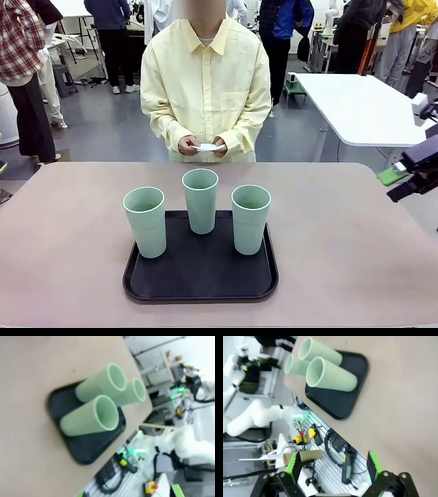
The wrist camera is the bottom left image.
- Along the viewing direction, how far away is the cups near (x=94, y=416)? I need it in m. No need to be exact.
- 0.33 m
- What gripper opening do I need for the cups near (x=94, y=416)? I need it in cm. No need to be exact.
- 8 cm
